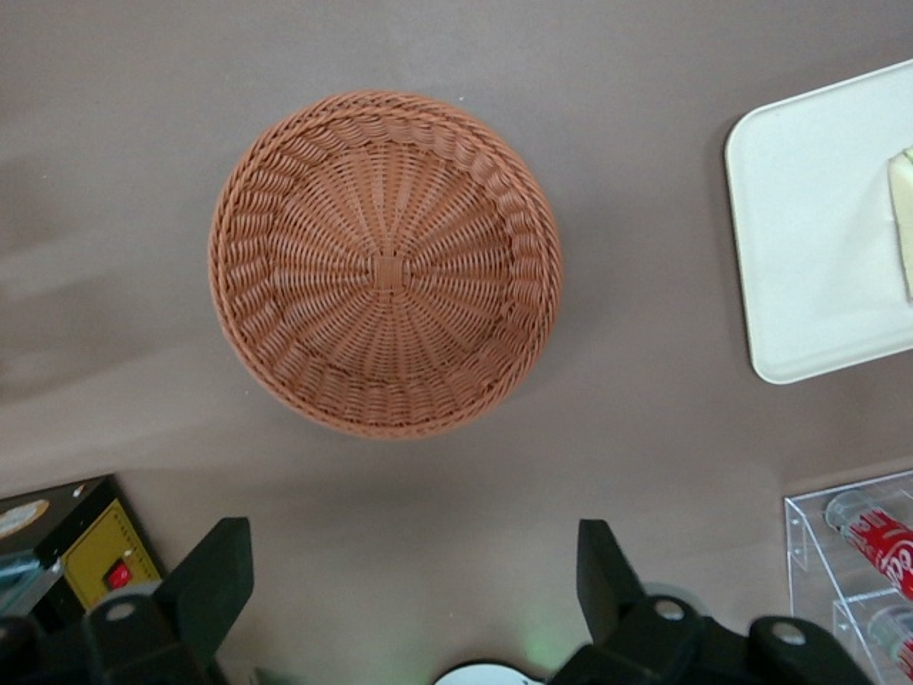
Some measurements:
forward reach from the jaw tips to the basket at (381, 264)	35 cm
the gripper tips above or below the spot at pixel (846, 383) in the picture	below
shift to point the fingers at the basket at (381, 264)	6 cm left and 7 cm up
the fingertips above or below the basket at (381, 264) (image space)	below
